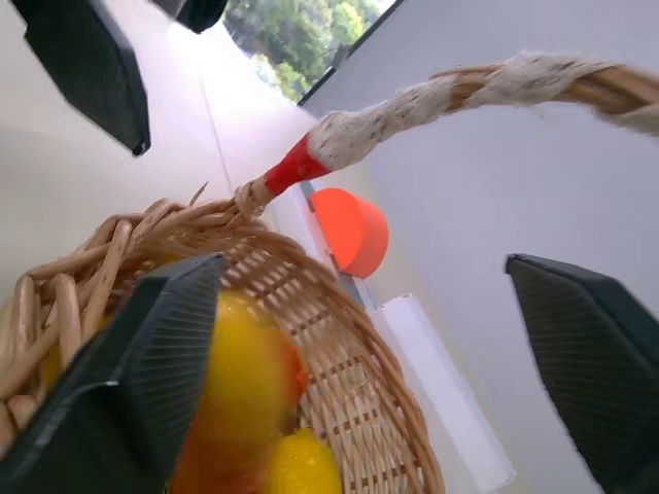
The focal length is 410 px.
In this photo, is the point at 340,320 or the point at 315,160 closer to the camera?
the point at 315,160

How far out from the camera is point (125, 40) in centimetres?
11.7

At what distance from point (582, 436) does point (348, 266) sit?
332 millimetres

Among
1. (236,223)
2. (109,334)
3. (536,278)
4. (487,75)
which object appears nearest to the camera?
(109,334)

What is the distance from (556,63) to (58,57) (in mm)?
146

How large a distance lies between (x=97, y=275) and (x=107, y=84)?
56mm

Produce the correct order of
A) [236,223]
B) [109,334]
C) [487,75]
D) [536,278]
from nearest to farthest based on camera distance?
[109,334]
[536,278]
[487,75]
[236,223]

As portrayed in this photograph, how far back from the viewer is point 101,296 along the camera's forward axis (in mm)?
109

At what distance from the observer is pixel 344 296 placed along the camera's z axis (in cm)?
22.4

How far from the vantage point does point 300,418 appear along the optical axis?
246 millimetres

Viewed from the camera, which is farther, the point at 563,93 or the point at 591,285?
the point at 563,93

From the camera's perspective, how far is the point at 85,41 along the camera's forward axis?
11.7 centimetres

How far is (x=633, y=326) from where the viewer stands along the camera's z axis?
0.208 ft

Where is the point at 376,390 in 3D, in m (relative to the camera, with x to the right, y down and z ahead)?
(0.029, 0.081, 0.229)

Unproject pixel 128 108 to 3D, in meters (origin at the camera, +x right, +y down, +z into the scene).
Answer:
(-0.058, -0.041, 0.120)

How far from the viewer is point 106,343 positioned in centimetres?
6.1

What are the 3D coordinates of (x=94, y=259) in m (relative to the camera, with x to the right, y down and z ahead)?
(-0.071, 0.004, 0.124)

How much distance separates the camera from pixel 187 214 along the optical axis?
16.0 cm

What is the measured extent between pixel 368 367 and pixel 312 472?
0.204ft

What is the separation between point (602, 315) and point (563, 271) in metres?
0.015

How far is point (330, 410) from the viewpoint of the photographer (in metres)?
0.242

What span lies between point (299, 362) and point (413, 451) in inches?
2.93

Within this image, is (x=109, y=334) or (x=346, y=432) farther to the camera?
(x=346, y=432)
